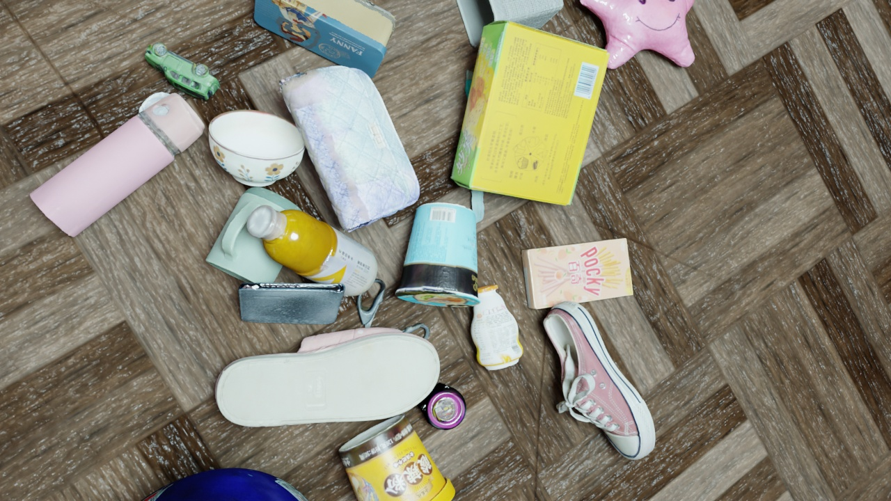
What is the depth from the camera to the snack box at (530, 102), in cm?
84.0
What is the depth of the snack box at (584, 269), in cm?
91.0
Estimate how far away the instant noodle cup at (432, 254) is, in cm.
82.7
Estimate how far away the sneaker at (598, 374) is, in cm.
85.9
